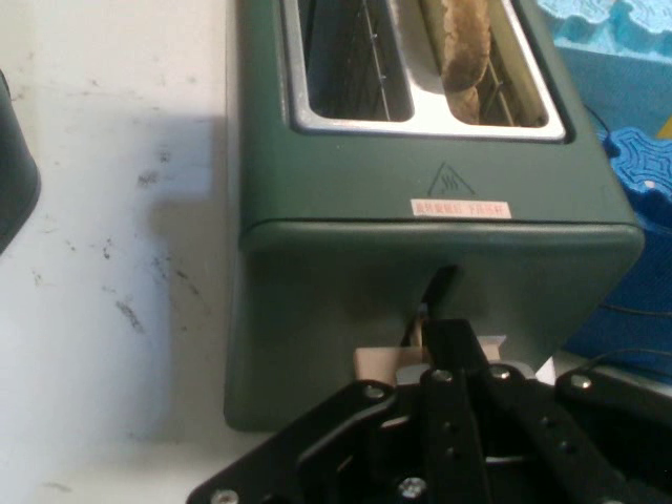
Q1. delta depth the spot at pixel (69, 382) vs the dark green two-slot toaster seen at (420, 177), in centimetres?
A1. 10.7 cm

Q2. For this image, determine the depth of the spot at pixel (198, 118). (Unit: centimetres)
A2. 41.8 cm

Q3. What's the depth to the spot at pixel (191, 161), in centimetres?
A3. 39.5 cm

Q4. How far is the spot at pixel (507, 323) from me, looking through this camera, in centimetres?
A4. 23.2 cm

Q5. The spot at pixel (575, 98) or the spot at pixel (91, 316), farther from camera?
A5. the spot at pixel (91, 316)

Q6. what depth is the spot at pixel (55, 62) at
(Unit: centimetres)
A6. 42.4 cm

